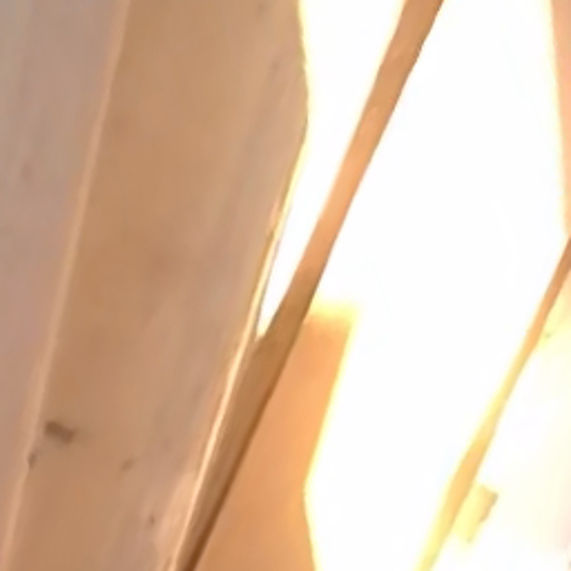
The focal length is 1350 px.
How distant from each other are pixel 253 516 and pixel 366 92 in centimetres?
25.0

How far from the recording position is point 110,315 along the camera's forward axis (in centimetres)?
68.0

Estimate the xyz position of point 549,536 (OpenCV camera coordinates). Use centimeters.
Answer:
(15.0, 14.3, 77.3)

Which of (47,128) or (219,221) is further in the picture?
(219,221)

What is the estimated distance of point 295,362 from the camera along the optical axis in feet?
2.420

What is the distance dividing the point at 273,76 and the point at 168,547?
256 millimetres

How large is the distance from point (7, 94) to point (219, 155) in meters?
0.106

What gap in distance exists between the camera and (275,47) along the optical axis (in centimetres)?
62.5

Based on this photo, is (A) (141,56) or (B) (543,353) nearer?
(A) (141,56)

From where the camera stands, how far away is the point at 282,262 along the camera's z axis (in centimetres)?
81.3

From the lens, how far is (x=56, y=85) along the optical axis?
592 millimetres

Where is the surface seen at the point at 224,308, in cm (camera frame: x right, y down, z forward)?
(-3.0, 1.2, 66.7)

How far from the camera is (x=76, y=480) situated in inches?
27.25

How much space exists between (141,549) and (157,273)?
15.0cm

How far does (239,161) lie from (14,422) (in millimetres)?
164

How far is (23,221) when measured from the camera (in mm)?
609

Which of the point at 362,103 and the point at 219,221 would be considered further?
the point at 362,103

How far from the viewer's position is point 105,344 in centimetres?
68.3

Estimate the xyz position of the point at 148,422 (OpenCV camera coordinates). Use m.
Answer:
(-0.069, 0.069, 0.680)

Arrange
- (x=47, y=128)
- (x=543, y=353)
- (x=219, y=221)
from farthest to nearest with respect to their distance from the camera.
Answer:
(x=543, y=353) > (x=219, y=221) > (x=47, y=128)

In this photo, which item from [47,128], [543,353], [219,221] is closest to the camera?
[47,128]

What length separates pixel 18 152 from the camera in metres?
0.599

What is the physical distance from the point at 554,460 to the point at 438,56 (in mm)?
239
